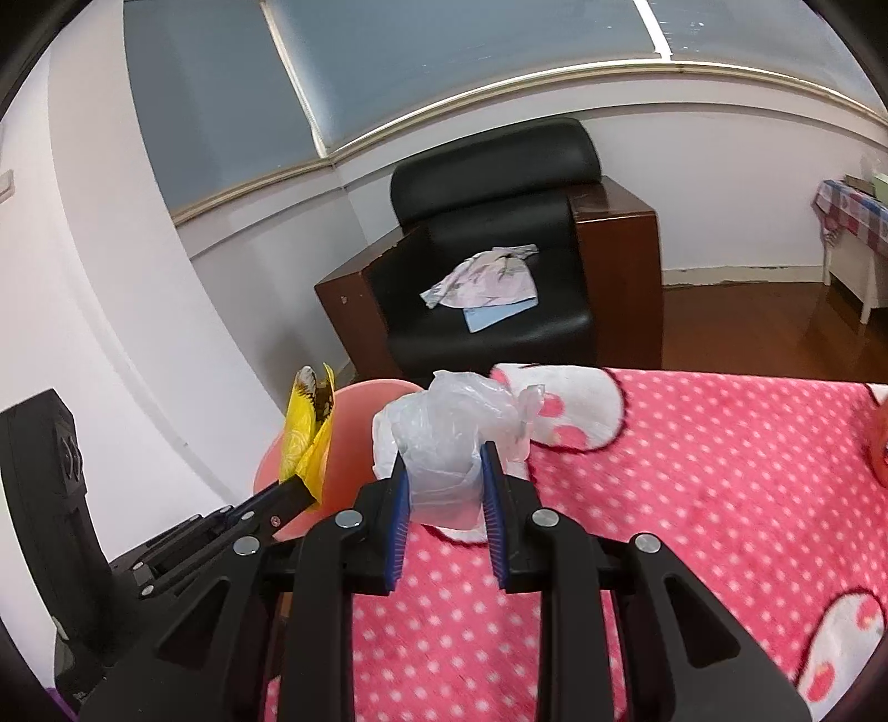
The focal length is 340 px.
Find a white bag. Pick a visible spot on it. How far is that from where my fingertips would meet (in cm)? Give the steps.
Where the fingertips would meet: pixel (448, 460), depth ≈ 12.9 cm
White bag: pixel (439, 427), depth ≈ 12.9 cm
Forward = object depth − fingertip depth = 12.9 − 12.9 = 0.0 cm
Right of the fingertips ≈ -0.4 cm
Down from the fingertips ≈ -1.3 cm
Straight-line distance = √(forward² + right² + down²) = √(0.0² + (-0.4)² + (-1.3)²) = 1.4 cm
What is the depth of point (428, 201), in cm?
120.6
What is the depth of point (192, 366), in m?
0.708
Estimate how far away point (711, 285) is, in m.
1.186
